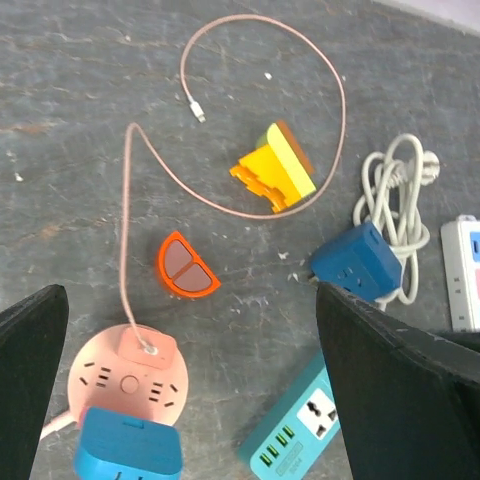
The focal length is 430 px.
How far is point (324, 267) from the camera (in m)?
0.406
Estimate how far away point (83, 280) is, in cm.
39.3
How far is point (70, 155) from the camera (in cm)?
41.1
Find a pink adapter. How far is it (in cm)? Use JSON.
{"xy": [125, 380], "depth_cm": 35.7}
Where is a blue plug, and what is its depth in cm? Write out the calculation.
Position in the image: (355, 262)
Endpoints: (338, 237), (374, 300)
Size in the image = sqrt((374 - 338)^2 + (300 - 237)^2) = 73 px
Physical size: about 6.7 cm
Depth = focal length * physical size / size in the image = 430 * 6.7 / 73 = 39.5 cm
